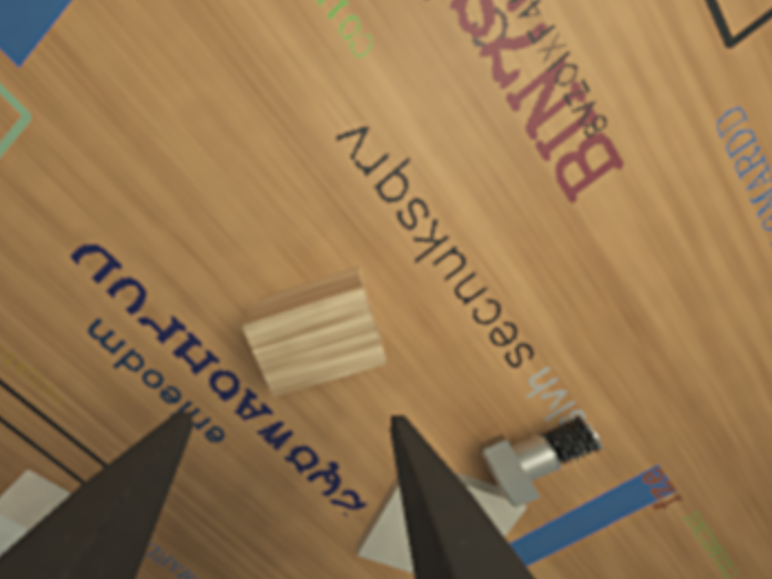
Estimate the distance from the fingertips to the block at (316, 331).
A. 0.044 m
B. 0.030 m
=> A
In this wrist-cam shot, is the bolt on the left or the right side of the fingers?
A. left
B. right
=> B
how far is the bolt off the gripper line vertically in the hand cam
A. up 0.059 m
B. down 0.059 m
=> B
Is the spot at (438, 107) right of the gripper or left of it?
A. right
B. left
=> A
